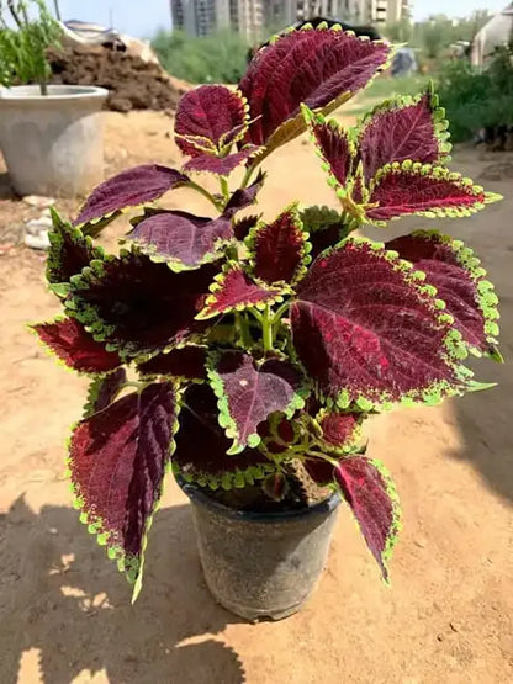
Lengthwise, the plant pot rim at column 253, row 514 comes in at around 7 in.
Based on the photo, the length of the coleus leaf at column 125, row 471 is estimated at 8 in.
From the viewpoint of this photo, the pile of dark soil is 187 in away.
